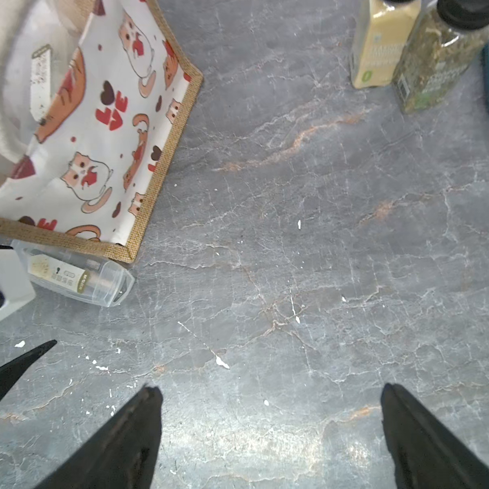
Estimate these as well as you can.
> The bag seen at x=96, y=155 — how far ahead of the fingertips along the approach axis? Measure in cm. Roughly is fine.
15 cm.
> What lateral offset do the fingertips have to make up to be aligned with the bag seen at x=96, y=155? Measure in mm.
Left by 136 mm.
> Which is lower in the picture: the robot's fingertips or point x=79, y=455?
Point x=79, y=455.
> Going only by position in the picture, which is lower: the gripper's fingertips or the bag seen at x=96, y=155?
The gripper's fingertips.
